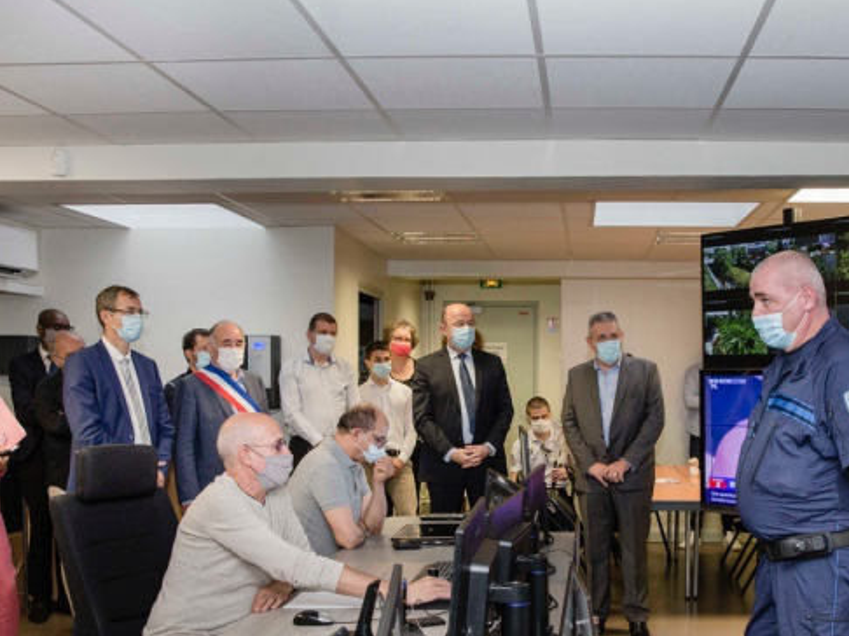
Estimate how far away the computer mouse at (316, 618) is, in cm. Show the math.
Endpoints: (292, 620), (334, 620)
Physical size ≈ 11.8 cm
Size in pixels = 334 - 292 = 42 px
Focal length ≈ 890 px
Distance from the camera = focal length * physical size / size in pixels = 890 * 11.8 / 42 = 250.0 cm
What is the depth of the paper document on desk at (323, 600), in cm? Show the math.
Endpoints: (289, 601), (362, 600)
Physical size ≈ 23.3 cm
Size in pixels = sqrt((362 - 289)^2 + (601 - 600)^2) = 73 px
Distance from the camera = focal length * physical size / size in pixels = 890 * 23.3 / 73 = 284.1 cm
